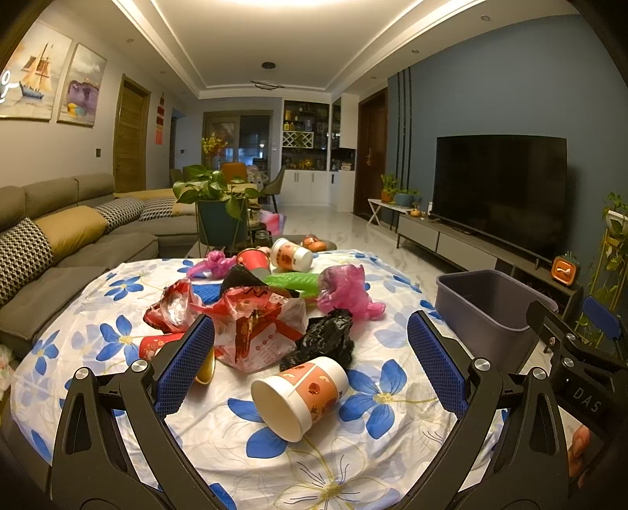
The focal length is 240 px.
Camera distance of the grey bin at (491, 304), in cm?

47.2 centimetres.

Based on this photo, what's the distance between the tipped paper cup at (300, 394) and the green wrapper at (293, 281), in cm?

20.7 centimetres.

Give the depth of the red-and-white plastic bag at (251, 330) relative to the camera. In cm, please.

27.5 centimetres.

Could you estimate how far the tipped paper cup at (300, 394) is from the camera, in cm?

17.5 centimetres.

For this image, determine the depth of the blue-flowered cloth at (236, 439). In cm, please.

17.2 centimetres.

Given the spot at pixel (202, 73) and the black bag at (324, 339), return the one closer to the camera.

The black bag at (324, 339).

